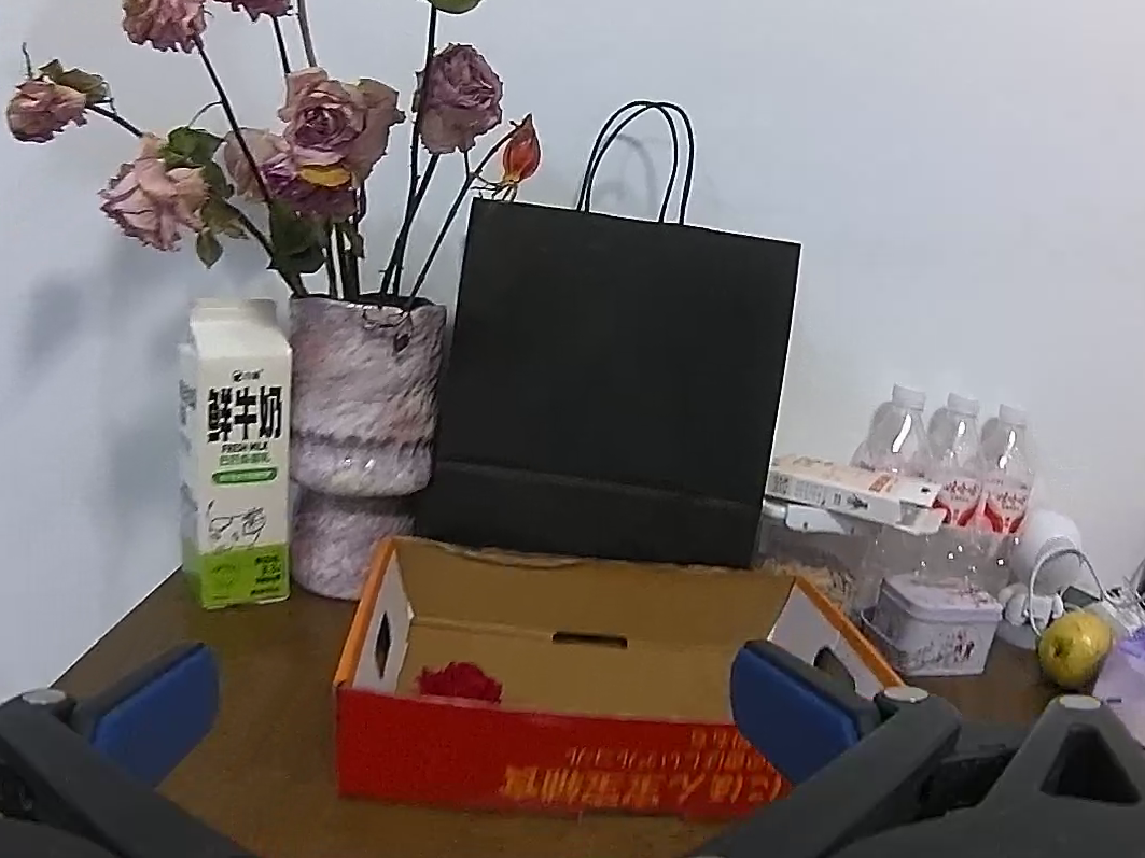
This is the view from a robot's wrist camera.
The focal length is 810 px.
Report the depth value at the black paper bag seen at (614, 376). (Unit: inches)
23.1
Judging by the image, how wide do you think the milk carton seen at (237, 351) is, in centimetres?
8.0
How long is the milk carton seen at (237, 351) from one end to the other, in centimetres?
23.4
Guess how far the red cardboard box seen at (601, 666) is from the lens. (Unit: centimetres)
57.7
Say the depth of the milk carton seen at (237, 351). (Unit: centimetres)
56.2
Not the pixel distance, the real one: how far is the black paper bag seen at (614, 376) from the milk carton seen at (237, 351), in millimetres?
276
